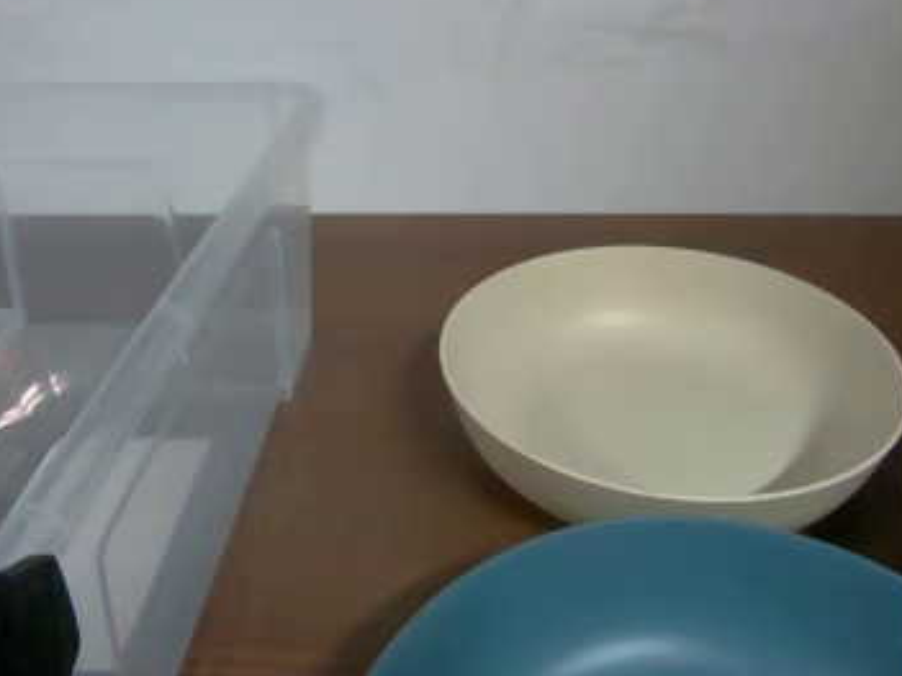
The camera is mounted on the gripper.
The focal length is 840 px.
Input: Distance of the blue bowl at pixel [661, 646] from the lens? Report lengths in mm. No need to be exact. Number only.
Output: 277
Input: The blue bowl at pixel [661, 646], left or right of the fingertips, and how much? Report lengths in mm. No need to be exact. Number only. Use signs: + is right.
Output: +62
Input: Which way in the onboard image, up or down, gets the tool pointing at the blue bowl at pixel [661, 646]?
Output: down
